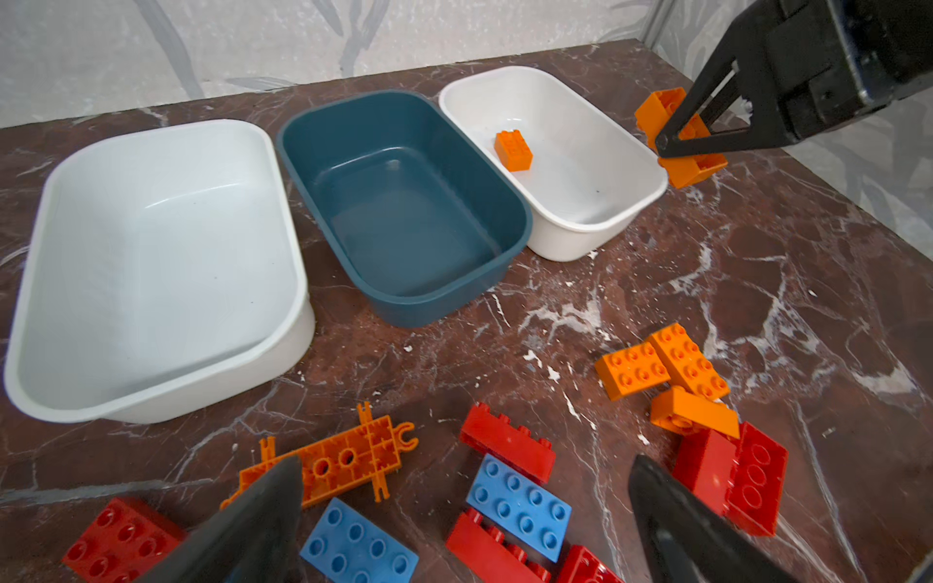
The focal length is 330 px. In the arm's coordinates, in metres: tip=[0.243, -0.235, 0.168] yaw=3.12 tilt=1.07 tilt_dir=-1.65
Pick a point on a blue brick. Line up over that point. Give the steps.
Blue brick: at (348, 547)
Spot straight below the gripper: (438, 508)
Error right in the image ≈ -0.055 m
Error up in the image ≈ -0.019 m
Image right, in the arm's axes = (cos(yaw), sin(yaw)) = (cos(3.12), sin(3.12)) = (-1.000, 0.022)
Image up, in the arm's axes = (-sin(yaw), cos(yaw)) = (-0.022, -1.000)
Move = error right × image right + error up × image up = -0.055 × (-1.000, 0.022) + (-0.019) × (-0.022, -1.000) = (0.055, 0.018) m
Goal = tip + move = (0.243, -0.235) + (0.055, 0.018) = (0.298, -0.217) m
Distance to move = √(0.055² + 0.018²) = 0.058 m
Lined up already (within 0.02 m)? 0.058 ≥ 0.02, so no
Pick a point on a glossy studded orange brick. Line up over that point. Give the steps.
Glossy studded orange brick: at (630, 369)
Spot straight below the gripper: (438, 508)
Error right in the image ≈ 0.153 m
Error up in the image ≈ 0.089 m
Image right, in the arm's axes = (cos(yaw), sin(yaw)) = (cos(3.12), sin(3.12)) = (-1.000, 0.022)
Image up, in the arm's axes = (-sin(yaw), cos(yaw)) = (-0.022, -1.000)
Move = error right × image right + error up × image up = 0.153 × (-1.000, 0.022) + 0.089 × (-0.022, -1.000) = (-0.155, -0.086) m
Goal = tip + move = (0.243, -0.235) + (-0.155, -0.086) = (0.088, -0.321) m
Distance to move = √((-0.155)² + (-0.086)²) = 0.177 m
Lined up already (within 0.02 m)? 0.177 ≥ 0.02, so no
